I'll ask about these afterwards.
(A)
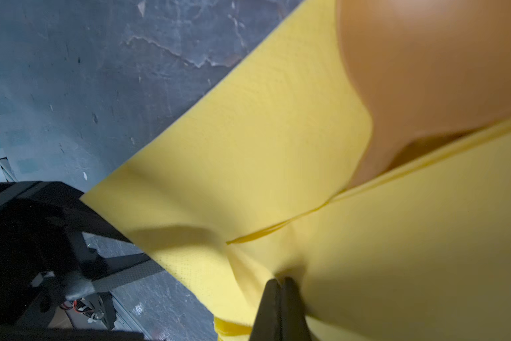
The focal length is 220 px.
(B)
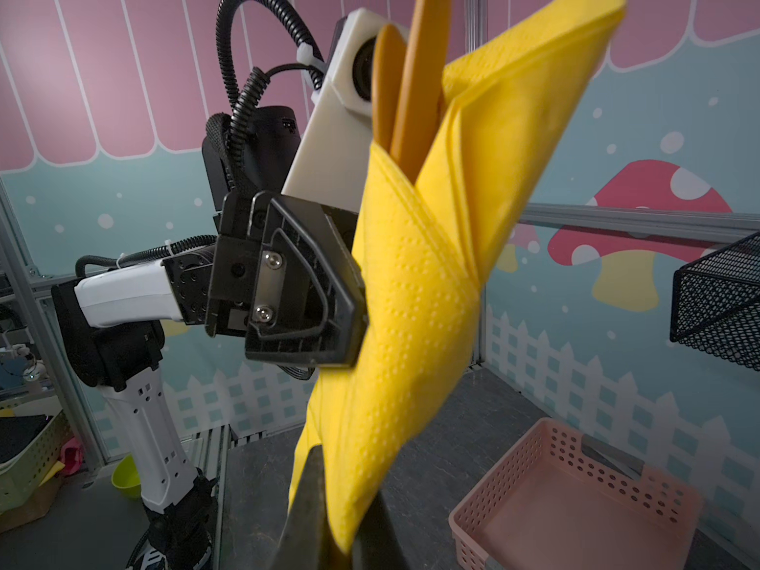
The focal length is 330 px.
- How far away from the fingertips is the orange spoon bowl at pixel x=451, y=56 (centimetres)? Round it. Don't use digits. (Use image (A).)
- Nine centimetres.
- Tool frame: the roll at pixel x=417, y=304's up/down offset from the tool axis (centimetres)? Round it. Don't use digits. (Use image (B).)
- Six centimetres up.
